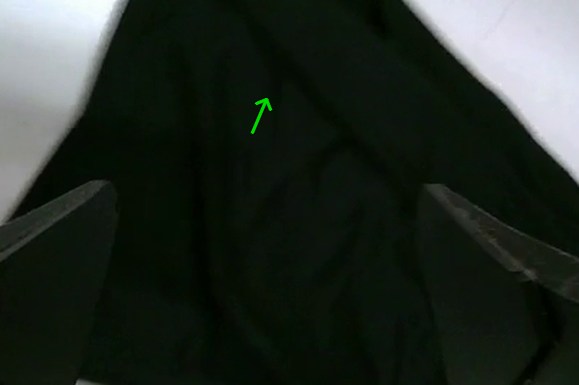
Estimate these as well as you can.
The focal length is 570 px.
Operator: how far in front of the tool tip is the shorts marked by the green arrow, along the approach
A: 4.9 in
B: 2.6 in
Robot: A: 4.9 in
